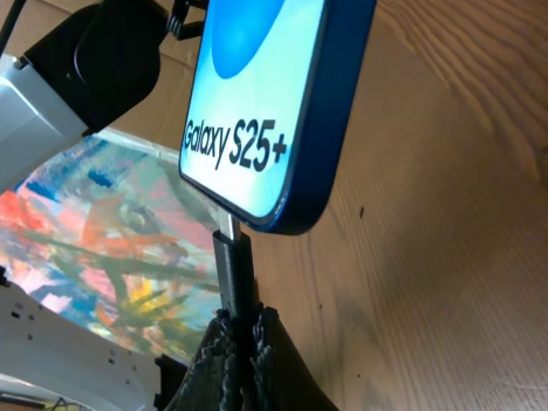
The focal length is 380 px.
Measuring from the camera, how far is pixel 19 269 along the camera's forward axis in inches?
44.17

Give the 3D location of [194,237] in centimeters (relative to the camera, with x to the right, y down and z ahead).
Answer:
(-23.2, 9.2, 109.3)

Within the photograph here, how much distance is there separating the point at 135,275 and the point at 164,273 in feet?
0.321

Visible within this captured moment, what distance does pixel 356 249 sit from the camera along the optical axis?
0.431m

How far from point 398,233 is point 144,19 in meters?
0.297

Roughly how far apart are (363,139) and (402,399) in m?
0.287

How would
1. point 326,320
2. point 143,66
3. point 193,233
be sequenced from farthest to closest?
point 193,233, point 326,320, point 143,66

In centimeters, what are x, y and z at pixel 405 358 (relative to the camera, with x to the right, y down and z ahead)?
(11.1, 13.1, 33.6)

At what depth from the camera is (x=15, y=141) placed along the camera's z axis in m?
0.208

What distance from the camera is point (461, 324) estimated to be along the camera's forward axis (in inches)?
11.98

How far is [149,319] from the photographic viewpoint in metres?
1.382

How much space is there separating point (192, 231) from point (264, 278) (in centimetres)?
52.5

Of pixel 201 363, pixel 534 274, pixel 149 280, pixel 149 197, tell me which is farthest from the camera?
pixel 149 280

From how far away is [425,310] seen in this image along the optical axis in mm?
334

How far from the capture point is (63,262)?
3.682 ft

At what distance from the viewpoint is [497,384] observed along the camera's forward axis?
0.889ft

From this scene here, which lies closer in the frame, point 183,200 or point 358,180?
point 358,180

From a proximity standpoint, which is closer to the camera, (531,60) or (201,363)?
(201,363)

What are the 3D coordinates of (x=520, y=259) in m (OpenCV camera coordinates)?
(0.171, 0.038, 0.283)

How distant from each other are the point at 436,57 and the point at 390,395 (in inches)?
13.17

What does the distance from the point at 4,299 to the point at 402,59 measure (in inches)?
19.11

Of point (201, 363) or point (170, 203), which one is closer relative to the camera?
point (201, 363)

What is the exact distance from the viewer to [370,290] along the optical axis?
0.395m
